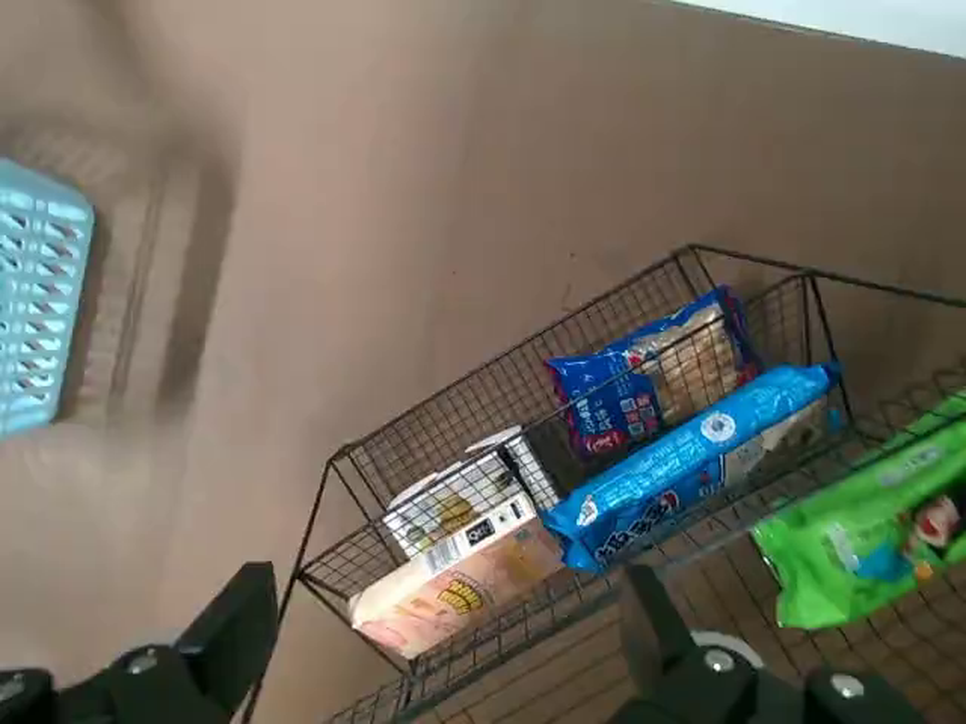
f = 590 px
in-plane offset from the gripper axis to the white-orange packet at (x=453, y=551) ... 1.5 cm to the left, 10.9 cm down
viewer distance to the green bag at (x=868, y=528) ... 21.5 cm
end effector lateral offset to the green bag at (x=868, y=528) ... 15.1 cm to the right
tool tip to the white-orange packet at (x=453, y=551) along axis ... 25.2 cm
